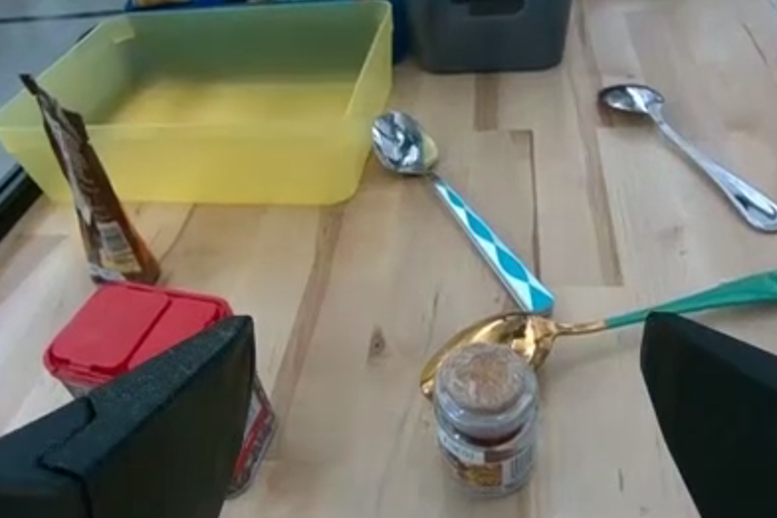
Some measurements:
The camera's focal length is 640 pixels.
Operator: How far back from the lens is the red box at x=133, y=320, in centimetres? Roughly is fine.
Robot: 25
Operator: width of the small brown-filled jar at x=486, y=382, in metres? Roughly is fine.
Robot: 0.04
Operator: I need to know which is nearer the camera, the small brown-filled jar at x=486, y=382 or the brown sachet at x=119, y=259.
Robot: small brown-filled jar
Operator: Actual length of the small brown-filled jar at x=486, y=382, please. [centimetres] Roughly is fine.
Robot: 6
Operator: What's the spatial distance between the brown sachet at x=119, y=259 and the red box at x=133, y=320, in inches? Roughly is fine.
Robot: 5
